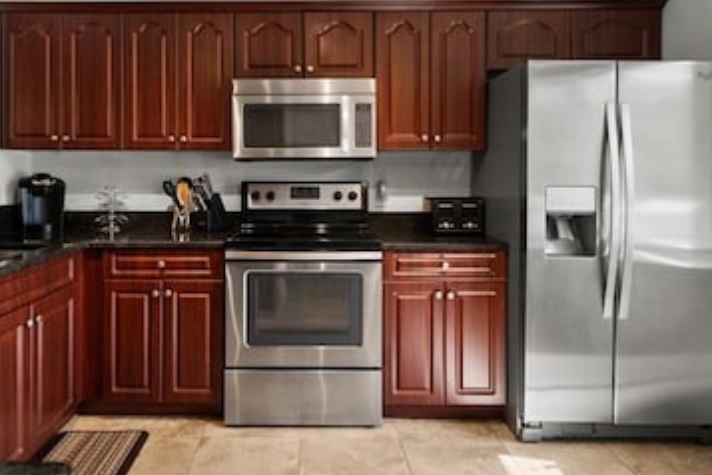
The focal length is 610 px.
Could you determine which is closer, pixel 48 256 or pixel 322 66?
pixel 48 256

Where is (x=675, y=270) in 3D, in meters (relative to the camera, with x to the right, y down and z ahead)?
(1.48, 0.14, 3.03)

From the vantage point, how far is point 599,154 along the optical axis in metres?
2.94

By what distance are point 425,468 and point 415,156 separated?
1.80m

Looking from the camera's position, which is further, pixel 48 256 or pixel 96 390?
pixel 96 390

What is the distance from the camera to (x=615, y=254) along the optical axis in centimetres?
296

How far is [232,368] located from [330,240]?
32.4 inches

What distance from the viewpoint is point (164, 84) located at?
3.36m

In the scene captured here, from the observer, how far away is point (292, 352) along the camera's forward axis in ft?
10.3

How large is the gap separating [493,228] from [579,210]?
54 cm

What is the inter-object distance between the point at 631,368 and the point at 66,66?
11.1ft

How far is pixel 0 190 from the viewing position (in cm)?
336

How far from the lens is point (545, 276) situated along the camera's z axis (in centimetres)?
302

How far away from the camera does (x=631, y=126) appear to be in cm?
292

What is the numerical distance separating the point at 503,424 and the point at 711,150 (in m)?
1.67

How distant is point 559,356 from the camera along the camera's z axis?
3.07 m

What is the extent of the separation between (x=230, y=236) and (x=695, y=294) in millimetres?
2327

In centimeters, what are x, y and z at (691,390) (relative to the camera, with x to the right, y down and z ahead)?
(156, 70, 309)

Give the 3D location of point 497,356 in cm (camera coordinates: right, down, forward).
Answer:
(72, 60, 329)

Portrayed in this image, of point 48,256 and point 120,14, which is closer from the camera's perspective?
point 48,256

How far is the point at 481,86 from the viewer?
347cm
